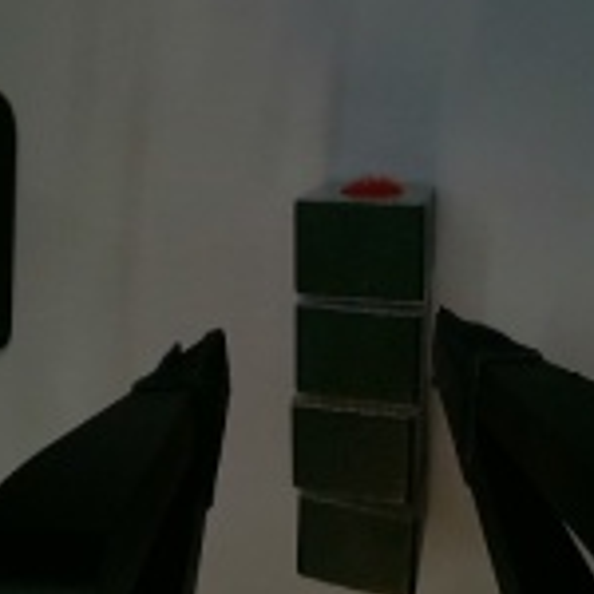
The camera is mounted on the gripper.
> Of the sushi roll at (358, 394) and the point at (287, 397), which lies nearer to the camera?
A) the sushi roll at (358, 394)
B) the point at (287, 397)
A
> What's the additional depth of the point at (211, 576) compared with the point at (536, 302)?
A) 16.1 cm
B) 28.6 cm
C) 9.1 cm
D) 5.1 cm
D
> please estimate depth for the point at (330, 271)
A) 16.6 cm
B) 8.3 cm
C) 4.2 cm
A
